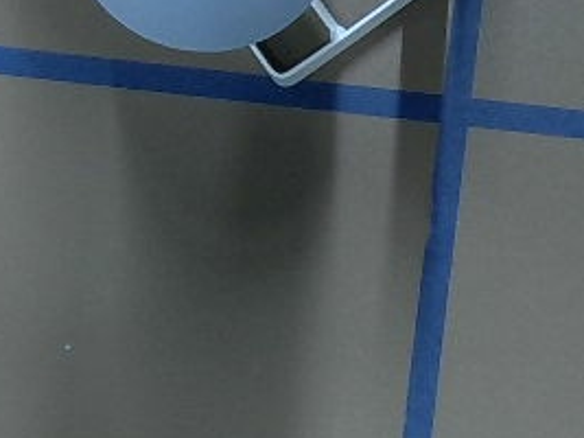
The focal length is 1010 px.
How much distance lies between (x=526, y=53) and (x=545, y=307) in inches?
3.57

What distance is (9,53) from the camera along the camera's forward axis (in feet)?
1.220

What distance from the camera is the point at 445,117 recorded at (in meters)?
0.357

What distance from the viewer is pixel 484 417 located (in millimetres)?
349

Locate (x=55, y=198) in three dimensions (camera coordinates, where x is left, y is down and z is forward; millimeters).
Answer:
(83, -7, 369)

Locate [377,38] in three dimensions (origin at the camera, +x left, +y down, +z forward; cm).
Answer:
(-3.1, -6.5, 36.1)

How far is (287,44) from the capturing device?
14.26 inches

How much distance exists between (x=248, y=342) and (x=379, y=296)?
4.9 cm

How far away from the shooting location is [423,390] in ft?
1.155

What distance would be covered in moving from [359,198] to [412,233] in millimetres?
22

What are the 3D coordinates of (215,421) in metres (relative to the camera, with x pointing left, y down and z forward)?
(0.027, 0.071, 0.358)

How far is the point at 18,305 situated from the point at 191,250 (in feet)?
0.210

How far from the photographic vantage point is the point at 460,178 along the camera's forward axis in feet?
1.165

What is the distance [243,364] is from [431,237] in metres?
0.080

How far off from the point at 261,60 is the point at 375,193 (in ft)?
0.201

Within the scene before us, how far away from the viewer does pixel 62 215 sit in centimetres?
36.8

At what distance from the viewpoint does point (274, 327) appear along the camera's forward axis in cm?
35.8

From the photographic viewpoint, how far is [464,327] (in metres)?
0.352
